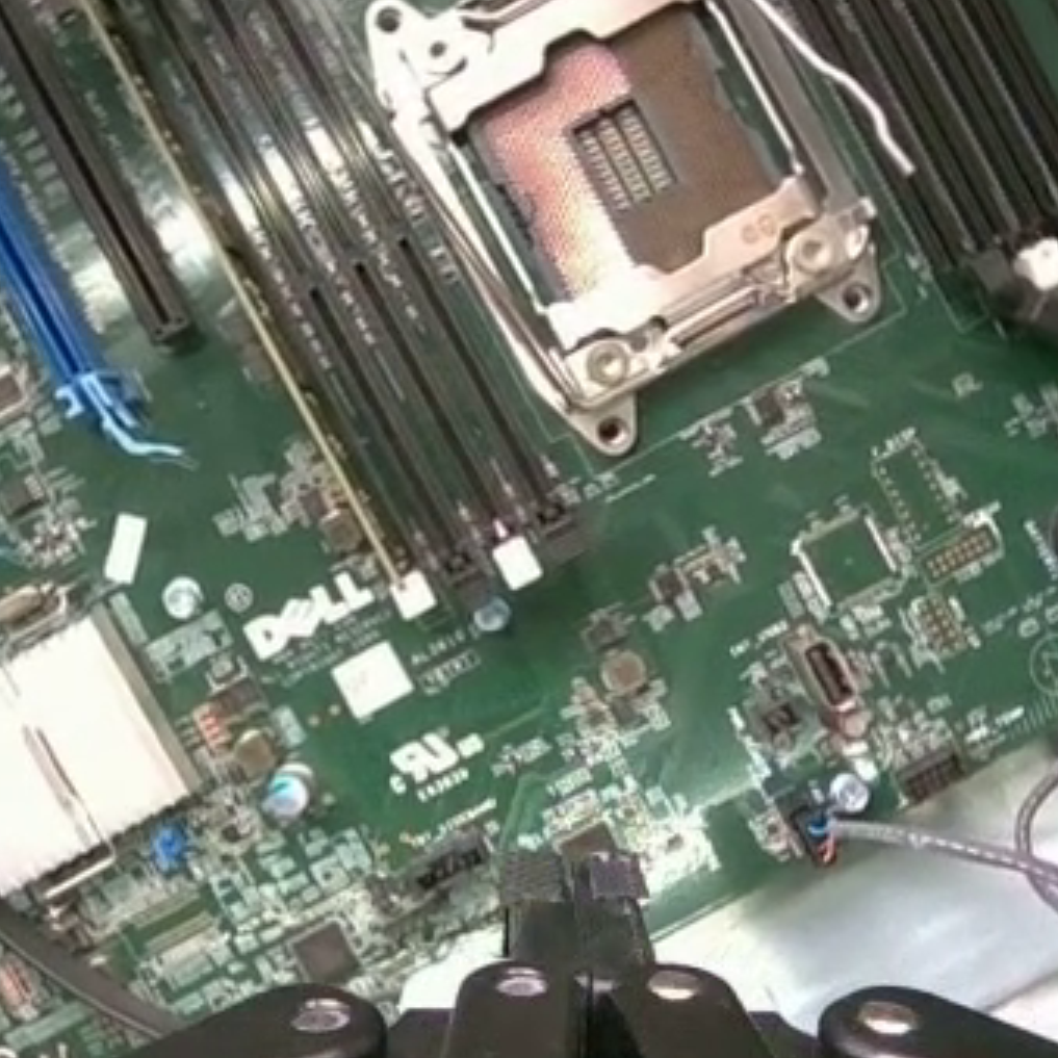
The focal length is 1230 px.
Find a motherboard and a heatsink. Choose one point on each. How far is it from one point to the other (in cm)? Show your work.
Motherboard: at (210, 366), depth ≈ 24.9 cm
Heatsink: at (51, 753), depth ≈ 24.1 cm
Offset in the image plane ≈ 8.3 cm
Depth offset = 24.9 − 24.1 = 0.8 cm
Distance = √(offset in the image plane² + depth offset²) = √(8.3² + 0.8²) = 8.3 cm
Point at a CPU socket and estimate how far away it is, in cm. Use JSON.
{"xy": [613, 132], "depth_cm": 24.6}
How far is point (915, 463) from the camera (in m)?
0.248
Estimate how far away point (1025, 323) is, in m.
0.232
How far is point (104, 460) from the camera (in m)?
0.250
